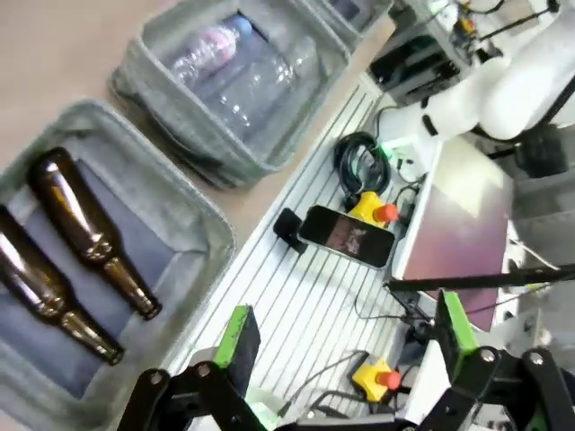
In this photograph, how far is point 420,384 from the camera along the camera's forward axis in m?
0.636

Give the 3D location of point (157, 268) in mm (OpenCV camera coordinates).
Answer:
(-145, 54, 340)

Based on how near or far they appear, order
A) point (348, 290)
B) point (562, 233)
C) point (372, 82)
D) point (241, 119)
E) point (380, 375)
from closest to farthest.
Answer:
point (241, 119)
point (380, 375)
point (348, 290)
point (372, 82)
point (562, 233)

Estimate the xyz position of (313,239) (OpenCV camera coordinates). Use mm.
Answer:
(42, 32, 550)

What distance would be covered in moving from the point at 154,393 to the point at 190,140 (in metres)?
0.279

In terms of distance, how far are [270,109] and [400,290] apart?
1.342ft

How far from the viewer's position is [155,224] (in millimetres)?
341

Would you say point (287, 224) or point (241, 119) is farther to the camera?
point (287, 224)

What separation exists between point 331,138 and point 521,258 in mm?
999

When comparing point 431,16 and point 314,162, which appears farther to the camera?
point 431,16

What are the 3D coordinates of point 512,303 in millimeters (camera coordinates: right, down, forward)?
(833, 307, 983)

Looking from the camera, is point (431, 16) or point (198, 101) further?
point (431, 16)

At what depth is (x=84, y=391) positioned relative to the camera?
0.872 feet

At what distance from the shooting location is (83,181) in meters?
0.268

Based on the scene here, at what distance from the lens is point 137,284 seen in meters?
0.287

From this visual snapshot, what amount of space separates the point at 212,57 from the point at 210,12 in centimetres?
10.1

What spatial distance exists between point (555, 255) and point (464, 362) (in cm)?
365.3

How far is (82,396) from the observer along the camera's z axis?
0.263 metres

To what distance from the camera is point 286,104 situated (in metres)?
0.469

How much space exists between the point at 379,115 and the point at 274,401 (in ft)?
2.409

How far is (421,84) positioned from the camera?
1689mm

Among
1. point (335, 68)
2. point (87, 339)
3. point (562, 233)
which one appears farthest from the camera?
point (562, 233)

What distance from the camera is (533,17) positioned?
1.297 metres
